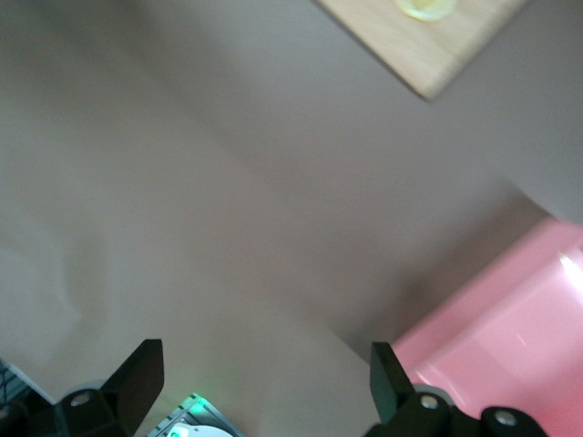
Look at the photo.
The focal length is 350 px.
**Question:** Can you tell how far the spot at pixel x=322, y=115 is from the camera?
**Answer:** ~0.473 m

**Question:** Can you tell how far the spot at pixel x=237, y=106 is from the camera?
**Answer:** ~0.489 m

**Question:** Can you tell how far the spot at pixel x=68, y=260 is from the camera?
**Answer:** ~0.608 m

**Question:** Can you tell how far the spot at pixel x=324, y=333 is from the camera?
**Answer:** ~0.561 m

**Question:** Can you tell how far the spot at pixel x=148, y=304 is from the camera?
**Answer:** ~0.603 m

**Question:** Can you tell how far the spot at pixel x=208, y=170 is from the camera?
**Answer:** ~0.521 m

